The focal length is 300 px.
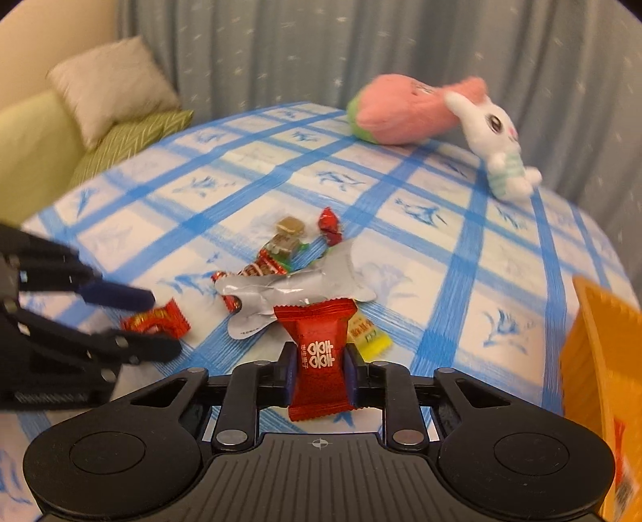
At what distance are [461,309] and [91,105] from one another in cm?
114.7

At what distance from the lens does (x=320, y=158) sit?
40.9 centimetres

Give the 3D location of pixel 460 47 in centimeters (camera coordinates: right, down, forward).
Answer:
(32.9, -51.1, 52.8)

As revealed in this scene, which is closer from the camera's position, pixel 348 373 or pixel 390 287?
pixel 348 373

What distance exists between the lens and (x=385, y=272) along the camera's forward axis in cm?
24.9

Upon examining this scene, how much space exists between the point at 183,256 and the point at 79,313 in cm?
10.1

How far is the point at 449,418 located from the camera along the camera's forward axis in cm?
6.7

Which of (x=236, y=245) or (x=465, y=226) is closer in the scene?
(x=236, y=245)

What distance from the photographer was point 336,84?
678mm

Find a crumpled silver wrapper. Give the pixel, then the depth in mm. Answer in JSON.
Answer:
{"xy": [288, 294], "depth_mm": 193}

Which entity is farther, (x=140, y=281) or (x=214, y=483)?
(x=140, y=281)

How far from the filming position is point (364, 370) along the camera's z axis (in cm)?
9.8

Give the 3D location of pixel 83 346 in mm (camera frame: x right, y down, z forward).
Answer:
(-102, 35, 97)

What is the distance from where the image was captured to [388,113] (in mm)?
407

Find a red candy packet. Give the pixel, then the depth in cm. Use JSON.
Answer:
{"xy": [318, 354], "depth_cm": 12.8}

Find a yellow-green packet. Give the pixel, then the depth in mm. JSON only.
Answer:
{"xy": [367, 336], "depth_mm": 187}

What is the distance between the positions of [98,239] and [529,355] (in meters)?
0.40

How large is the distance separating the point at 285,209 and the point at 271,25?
71.8 cm

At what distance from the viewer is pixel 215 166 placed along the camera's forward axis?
1.193 feet

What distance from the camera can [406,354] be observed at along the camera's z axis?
0.625 feet
